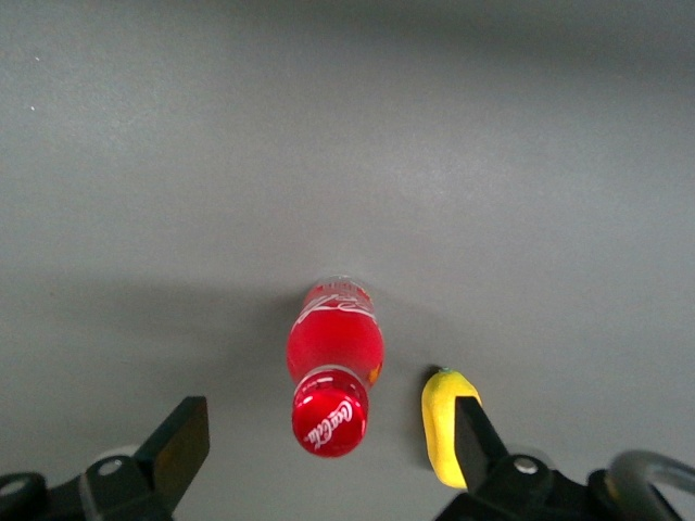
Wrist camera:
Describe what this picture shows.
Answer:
A red Coca-Cola bottle-shaped item and a yellow object rest on a grey surface, with black gripper jaws at the bottom corners.
depth from camera for the spot at pixel column 548, row 24
Answer in centimetres. Digits only.
Answer:
31.6
When you look at this photo, can you tell me which of the two, the spot at pixel column 256, row 368 or the bottle @ column 335, row 345, is positioned farther away from the camera that took it?
Answer:
spot at pixel column 256, row 368
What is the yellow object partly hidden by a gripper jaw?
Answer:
It is a smooth, yellow, rounded object that looks like a toy fruit or vegetable.
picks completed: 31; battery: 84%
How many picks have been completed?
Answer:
31 picks have been completed.
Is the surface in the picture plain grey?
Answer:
Yes, it's plain grey.
